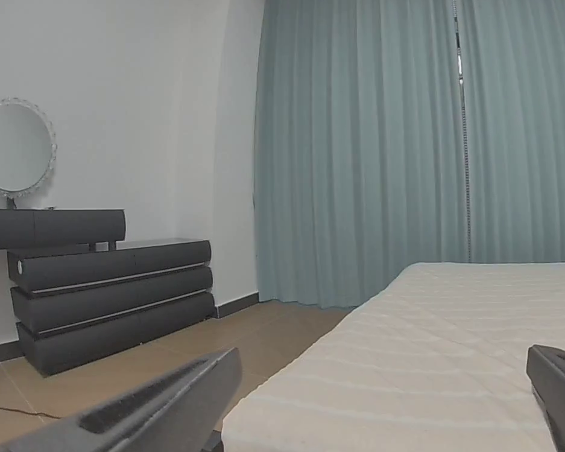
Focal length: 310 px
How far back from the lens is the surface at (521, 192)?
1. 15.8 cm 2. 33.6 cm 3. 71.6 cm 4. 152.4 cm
4. 152.4 cm
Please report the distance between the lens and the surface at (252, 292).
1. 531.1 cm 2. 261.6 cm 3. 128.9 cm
2. 261.6 cm
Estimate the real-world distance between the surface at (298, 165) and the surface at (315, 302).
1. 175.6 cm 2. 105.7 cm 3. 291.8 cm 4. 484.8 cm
2. 105.7 cm
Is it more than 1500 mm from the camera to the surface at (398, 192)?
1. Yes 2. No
1. Yes
